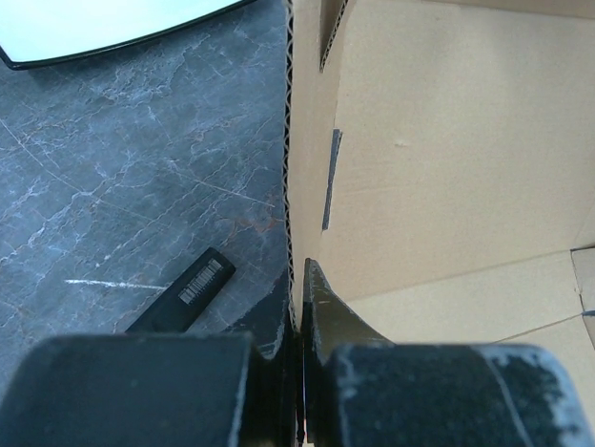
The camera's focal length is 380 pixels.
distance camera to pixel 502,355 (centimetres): 3.3
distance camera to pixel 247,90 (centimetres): 29.9
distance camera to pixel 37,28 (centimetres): 23.3
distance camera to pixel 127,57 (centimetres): 27.9
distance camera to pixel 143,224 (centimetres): 25.2
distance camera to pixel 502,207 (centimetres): 25.3
